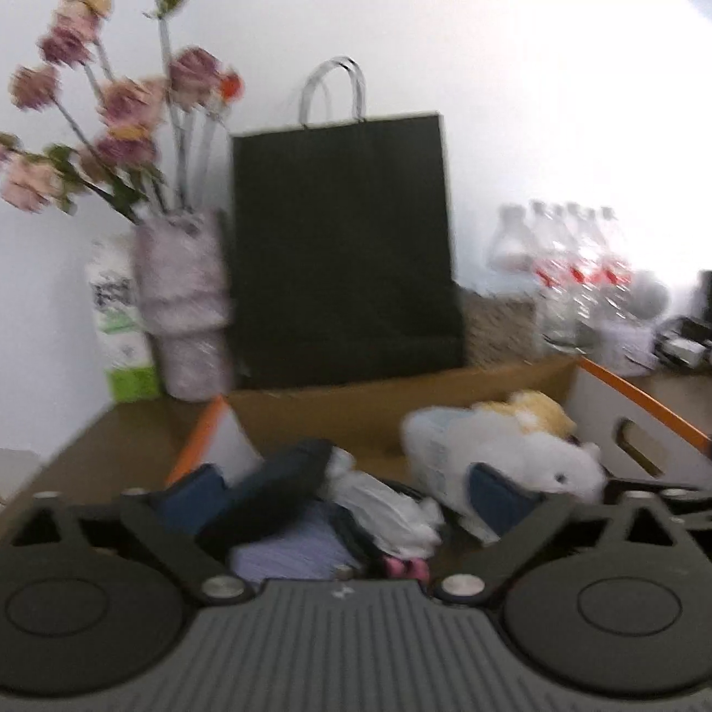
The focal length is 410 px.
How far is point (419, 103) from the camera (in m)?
0.485
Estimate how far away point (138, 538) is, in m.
0.070
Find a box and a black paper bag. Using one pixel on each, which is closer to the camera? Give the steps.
Box: pixel (644, 441), depth ≈ 24.7 cm
Black paper bag: pixel (346, 290), depth ≈ 46.5 cm
Comparison: 24.7 < 46.5
Closer: box
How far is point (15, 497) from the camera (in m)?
0.302
